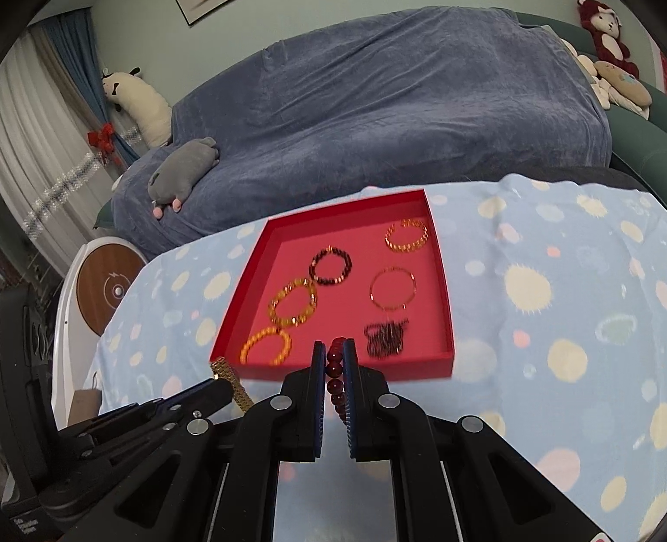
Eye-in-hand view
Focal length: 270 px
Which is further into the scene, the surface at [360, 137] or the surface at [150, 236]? the surface at [150, 236]
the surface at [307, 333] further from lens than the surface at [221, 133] no
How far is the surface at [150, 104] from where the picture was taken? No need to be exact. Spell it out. forty-nine inches
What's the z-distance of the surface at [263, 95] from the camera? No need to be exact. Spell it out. forty-four inches
